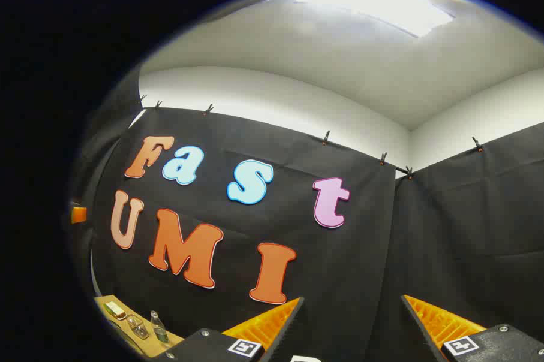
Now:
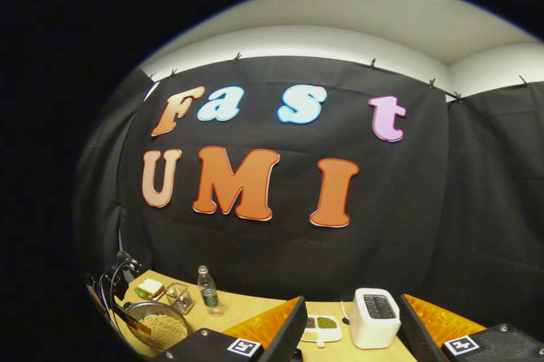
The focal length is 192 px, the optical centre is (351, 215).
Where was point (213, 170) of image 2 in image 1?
[167, 233]
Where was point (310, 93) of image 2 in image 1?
[259, 171]
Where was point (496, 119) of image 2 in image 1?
[441, 196]
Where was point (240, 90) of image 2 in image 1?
[201, 154]
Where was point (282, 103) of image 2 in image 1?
[233, 179]
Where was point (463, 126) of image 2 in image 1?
[409, 205]
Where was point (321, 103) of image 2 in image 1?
[267, 184]
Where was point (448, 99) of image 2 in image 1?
[398, 175]
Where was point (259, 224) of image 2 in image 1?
[203, 290]
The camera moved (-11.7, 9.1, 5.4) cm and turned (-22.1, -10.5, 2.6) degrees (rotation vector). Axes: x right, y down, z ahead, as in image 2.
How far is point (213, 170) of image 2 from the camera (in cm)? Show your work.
Same point in image 1: (167, 233)
Lens distortion: too large to triangulate
Depth ≈ 61.3 cm
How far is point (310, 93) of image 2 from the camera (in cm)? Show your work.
Same point in image 1: (259, 171)
Lens distortion: too large to triangulate
Depth ≈ 65.1 cm
